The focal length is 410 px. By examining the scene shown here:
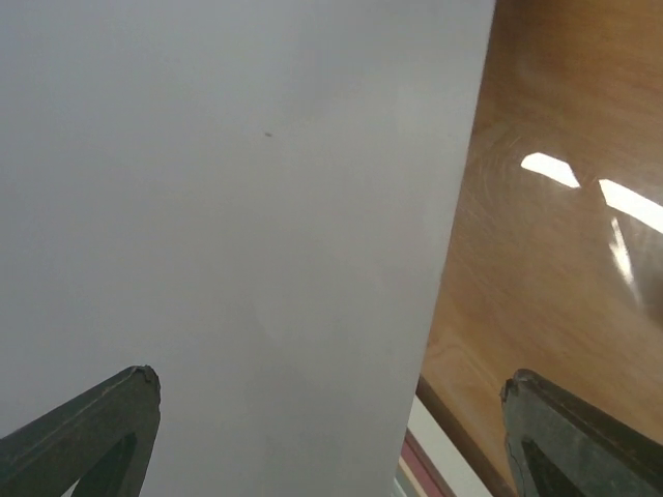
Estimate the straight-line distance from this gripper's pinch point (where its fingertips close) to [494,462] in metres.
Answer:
0.12

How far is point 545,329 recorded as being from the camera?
0.381 feet

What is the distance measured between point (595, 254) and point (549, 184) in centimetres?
1.9

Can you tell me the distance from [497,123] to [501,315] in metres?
0.06

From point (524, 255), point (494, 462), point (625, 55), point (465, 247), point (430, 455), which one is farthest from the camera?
point (430, 455)

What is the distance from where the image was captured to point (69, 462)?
0.06 m

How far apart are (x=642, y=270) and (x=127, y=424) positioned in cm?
11.0

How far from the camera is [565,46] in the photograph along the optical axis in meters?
0.08

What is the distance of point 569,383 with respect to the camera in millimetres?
116

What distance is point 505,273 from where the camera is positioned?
12.3 centimetres

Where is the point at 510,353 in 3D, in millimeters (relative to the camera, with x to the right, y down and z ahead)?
(61, 36, 136)

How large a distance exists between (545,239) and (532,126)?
2.9 cm

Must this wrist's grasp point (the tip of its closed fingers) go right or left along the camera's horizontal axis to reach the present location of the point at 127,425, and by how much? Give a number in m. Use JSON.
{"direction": "left", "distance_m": 0.041}

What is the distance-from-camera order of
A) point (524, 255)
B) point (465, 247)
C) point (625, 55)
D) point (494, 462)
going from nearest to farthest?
point (625, 55)
point (524, 255)
point (465, 247)
point (494, 462)

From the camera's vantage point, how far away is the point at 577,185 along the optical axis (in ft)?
0.29

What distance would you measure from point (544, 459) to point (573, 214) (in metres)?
0.05

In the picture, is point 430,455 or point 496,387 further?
point 430,455

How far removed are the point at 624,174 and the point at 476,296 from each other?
0.229 ft

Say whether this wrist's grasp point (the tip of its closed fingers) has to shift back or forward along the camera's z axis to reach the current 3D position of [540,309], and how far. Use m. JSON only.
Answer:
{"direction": "forward", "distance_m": 0.019}

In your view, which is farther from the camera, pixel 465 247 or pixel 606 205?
pixel 465 247

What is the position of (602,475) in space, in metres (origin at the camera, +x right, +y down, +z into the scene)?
(0.041, 0.035, 0.061)

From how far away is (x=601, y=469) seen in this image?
6.1 cm

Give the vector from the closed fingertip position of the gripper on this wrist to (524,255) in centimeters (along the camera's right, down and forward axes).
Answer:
(5.4, -3.1, 1.7)

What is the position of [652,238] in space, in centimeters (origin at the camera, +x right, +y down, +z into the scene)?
(6.4, -0.1, 7.9)

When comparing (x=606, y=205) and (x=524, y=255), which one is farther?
(x=524, y=255)

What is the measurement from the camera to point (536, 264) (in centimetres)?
11.0

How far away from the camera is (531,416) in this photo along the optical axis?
80 mm
